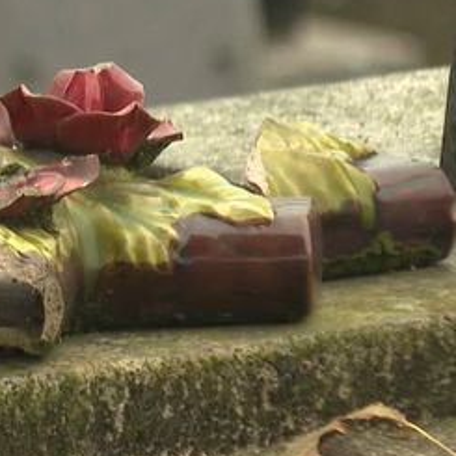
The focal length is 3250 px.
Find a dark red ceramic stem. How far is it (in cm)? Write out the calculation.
Pixel: (216, 276)
Edges: (77, 313), (319, 250)
Span in pixels = sqrt((319 - 77)^2 + (313 - 250)^2) = 250 px
Actual span ≈ 8.7 cm
Distance from the camera = focal length * actual span / span in pixels = 3250 * 8.7 / 250 = 113.1 cm
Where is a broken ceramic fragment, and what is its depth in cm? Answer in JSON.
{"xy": [58, 248], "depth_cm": 110.0}
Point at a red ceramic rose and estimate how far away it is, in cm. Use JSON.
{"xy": [77, 118], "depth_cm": 112.6}
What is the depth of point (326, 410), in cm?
112.4
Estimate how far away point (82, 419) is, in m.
1.098
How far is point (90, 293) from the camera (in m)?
1.130
